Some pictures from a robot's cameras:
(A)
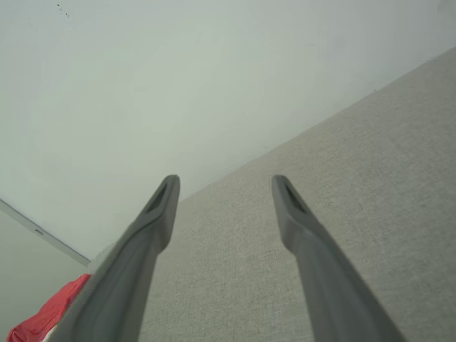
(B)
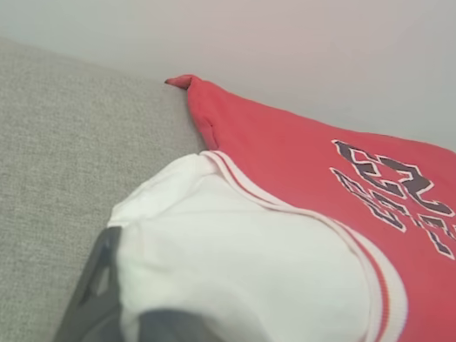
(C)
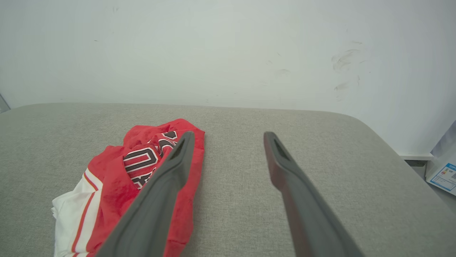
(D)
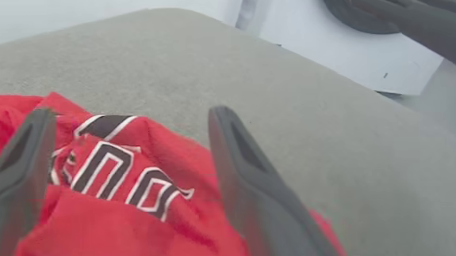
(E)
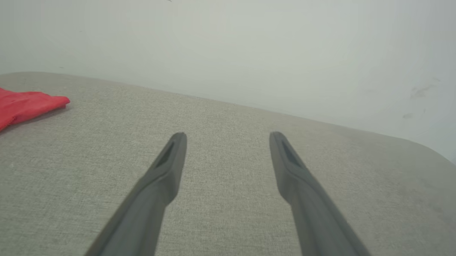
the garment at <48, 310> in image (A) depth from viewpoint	549 mm
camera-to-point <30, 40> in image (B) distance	441 mm
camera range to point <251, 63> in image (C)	584 mm
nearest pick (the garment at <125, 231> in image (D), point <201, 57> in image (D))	the garment at <125, 231> in image (D)
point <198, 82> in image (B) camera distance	353 mm
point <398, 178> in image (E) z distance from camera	364 mm
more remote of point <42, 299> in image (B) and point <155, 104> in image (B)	point <155, 104> in image (B)
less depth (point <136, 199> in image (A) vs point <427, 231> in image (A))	point <427, 231> in image (A)
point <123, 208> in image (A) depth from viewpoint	833 mm
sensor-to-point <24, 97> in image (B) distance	234 mm
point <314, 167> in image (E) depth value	328 mm
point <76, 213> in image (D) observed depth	182 mm
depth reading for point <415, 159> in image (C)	729 mm
